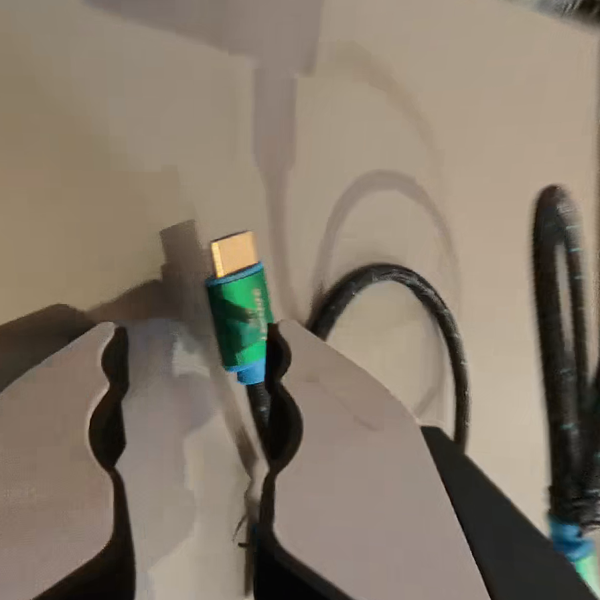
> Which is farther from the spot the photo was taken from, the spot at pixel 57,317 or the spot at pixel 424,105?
The spot at pixel 424,105.
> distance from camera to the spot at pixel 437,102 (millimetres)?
265 millimetres.
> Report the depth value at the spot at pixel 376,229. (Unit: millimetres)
232 millimetres.
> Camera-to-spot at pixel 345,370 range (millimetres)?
111 millimetres.
